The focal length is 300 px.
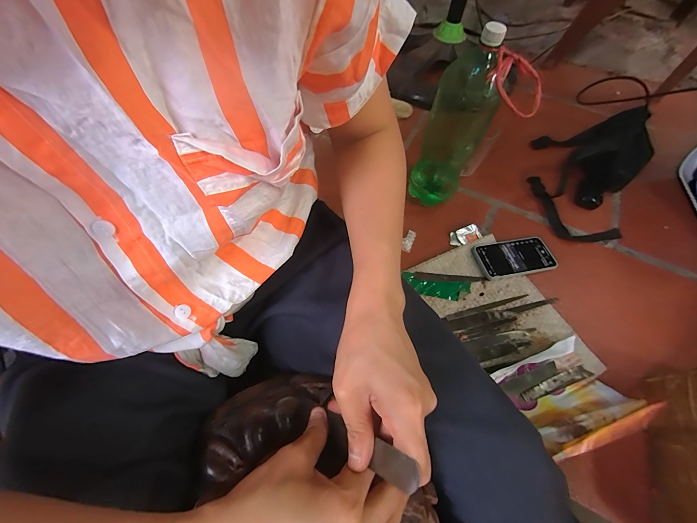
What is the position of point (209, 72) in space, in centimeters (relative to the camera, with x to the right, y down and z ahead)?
(-7.5, -10.3, 16.2)

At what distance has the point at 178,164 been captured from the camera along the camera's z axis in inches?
6.83

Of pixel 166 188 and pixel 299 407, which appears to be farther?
pixel 299 407

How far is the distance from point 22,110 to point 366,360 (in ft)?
0.73

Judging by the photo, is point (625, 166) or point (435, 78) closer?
point (625, 166)

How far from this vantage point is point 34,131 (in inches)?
5.59

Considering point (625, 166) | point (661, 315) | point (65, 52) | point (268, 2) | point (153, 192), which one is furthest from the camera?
point (625, 166)

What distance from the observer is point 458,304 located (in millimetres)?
552

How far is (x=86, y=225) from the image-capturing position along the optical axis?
181 millimetres

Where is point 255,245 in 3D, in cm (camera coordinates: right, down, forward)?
(-8.5, -1.5, 27.4)

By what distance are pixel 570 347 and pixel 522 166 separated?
460 millimetres

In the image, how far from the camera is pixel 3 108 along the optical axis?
13.2 cm

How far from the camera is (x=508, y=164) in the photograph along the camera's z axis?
758mm

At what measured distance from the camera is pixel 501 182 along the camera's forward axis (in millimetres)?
731

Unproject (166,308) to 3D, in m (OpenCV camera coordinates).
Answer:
(-0.142, 0.036, 0.233)

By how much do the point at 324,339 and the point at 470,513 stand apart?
203 mm

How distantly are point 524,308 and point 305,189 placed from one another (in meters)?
0.47

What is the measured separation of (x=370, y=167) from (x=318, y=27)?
0.13 meters

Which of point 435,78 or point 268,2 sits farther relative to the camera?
point 435,78

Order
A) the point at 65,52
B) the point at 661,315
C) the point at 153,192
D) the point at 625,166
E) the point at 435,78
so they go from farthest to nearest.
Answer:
the point at 435,78
the point at 625,166
the point at 661,315
the point at 153,192
the point at 65,52

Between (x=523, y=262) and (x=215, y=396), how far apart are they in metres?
0.58

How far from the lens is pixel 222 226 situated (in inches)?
8.11

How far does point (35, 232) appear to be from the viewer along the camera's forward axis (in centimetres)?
16.7
